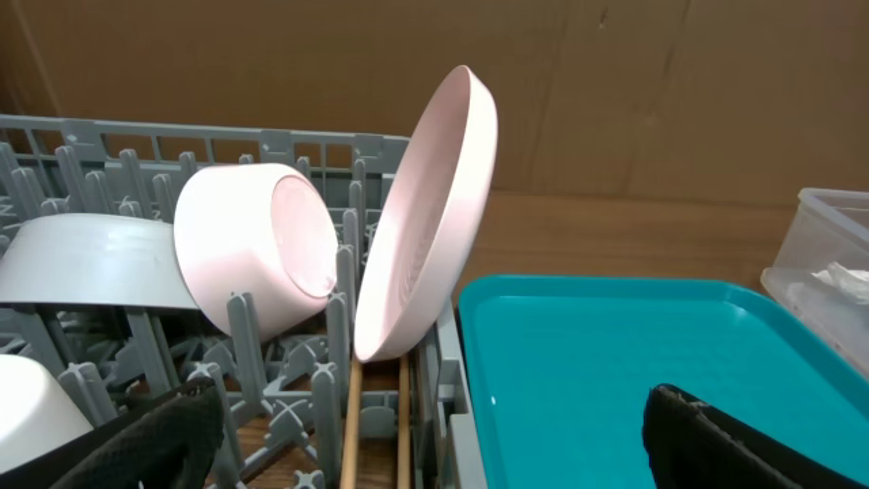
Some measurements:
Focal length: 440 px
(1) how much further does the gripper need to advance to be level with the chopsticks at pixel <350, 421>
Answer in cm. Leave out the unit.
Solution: 10.4
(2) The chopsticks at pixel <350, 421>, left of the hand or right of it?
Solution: left
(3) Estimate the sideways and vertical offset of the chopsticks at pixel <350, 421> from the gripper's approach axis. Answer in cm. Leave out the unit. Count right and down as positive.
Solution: [-4.6, 12.1]
